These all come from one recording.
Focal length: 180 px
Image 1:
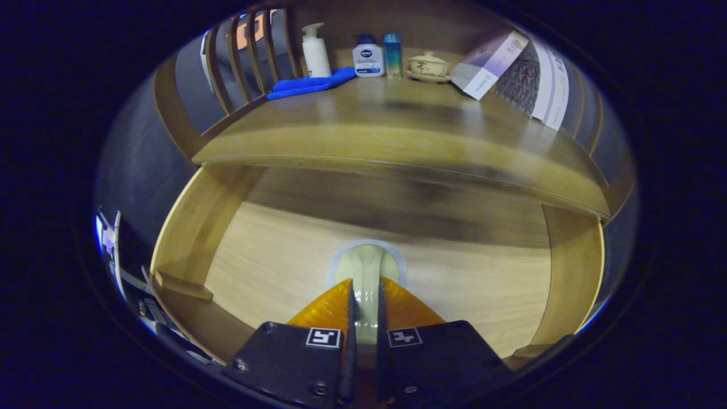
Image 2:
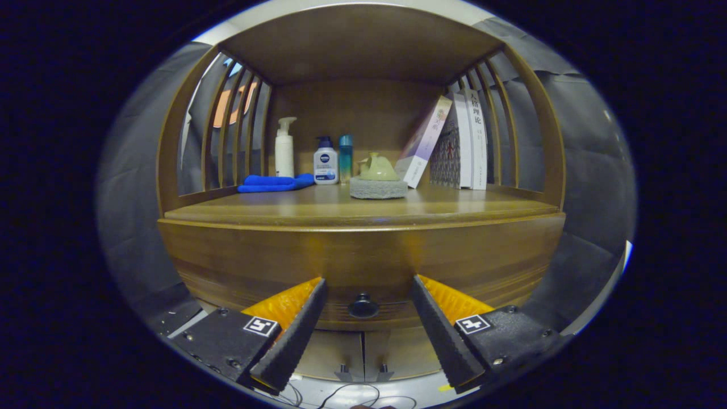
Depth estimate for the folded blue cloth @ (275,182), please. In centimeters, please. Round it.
33
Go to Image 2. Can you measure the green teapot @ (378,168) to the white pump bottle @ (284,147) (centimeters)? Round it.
29
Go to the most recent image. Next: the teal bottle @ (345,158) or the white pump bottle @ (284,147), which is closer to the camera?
white pump bottle
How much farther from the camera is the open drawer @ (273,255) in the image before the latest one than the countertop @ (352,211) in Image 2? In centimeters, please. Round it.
4
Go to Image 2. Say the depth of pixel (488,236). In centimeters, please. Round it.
14
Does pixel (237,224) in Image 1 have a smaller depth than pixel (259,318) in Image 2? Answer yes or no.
no
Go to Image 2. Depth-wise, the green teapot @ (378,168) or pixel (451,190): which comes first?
green teapot @ (378,168)
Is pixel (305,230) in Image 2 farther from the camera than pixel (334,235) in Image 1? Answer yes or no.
no
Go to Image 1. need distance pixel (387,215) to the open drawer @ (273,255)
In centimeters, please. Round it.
15
